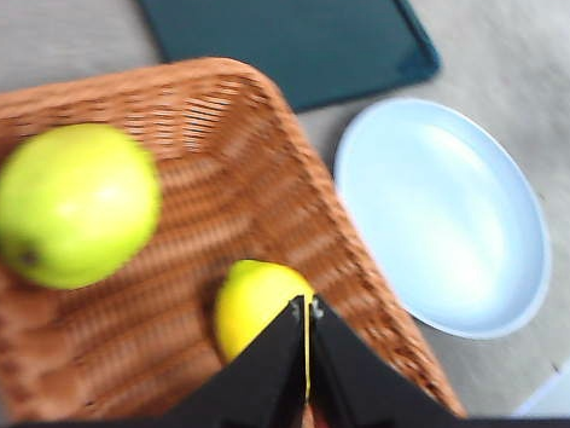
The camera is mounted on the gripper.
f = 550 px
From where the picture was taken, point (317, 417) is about 4.4 in away.
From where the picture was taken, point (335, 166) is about 16.6 in away.
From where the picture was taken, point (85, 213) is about 9.9 in away.
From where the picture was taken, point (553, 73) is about 24.0 in away.
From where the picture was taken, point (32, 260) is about 10.0 in away.
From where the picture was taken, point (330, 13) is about 19.2 in away.
